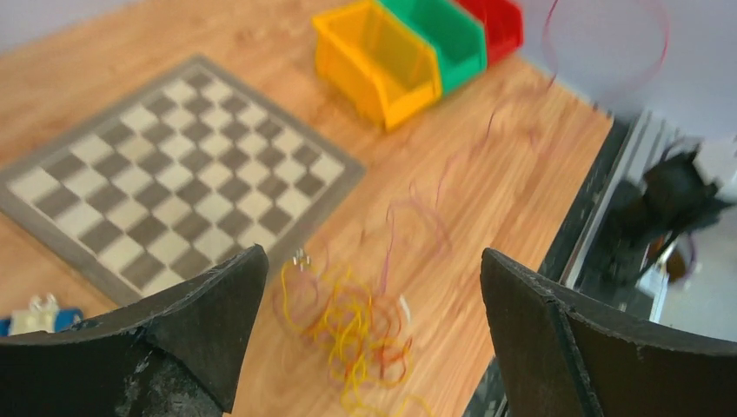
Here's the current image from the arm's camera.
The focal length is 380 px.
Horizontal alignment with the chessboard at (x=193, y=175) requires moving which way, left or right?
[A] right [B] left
B
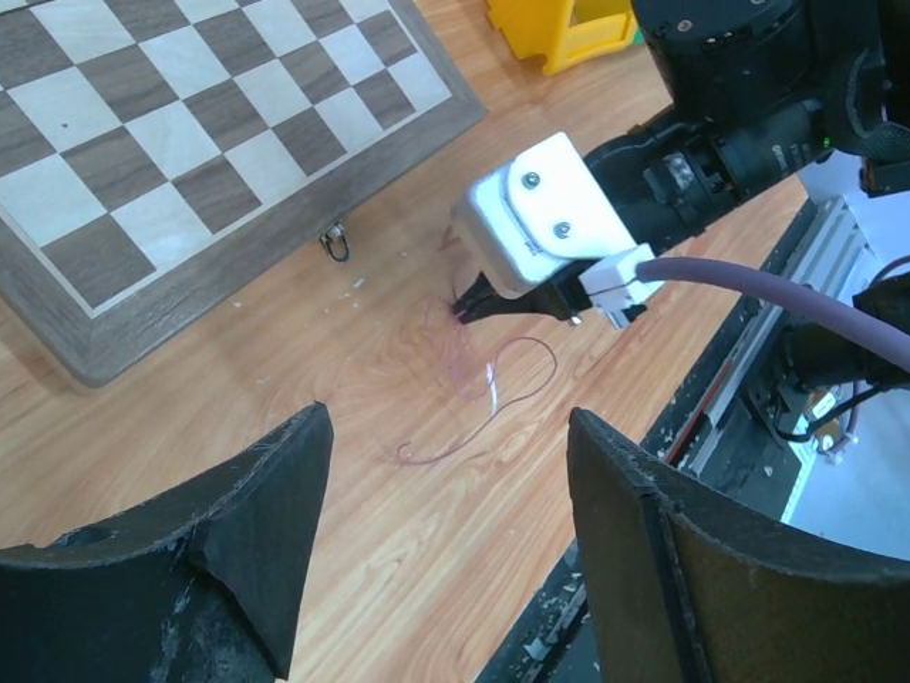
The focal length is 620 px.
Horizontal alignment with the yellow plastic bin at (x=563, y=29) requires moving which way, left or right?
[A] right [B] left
A
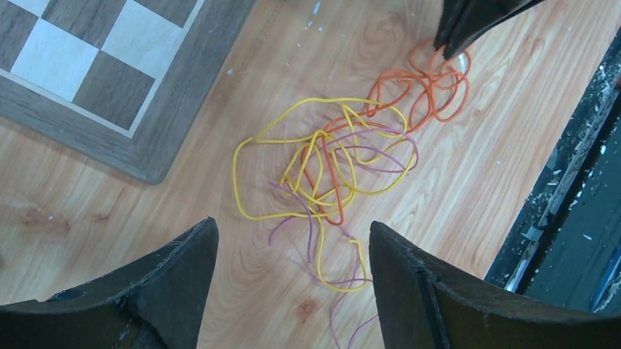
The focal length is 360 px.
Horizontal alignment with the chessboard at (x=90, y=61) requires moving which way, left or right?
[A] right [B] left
B
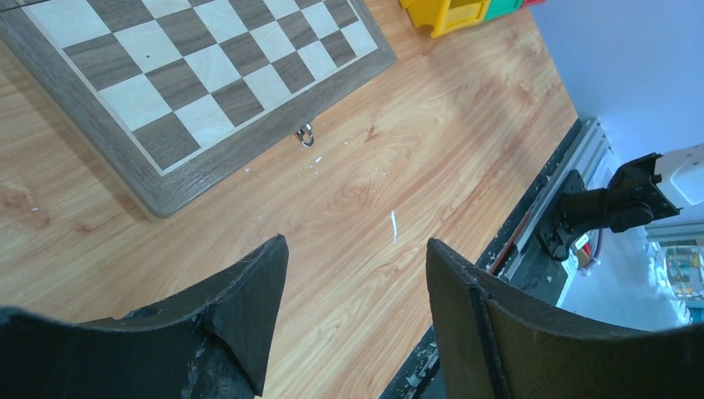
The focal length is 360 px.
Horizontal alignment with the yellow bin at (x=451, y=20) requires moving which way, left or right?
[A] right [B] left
A
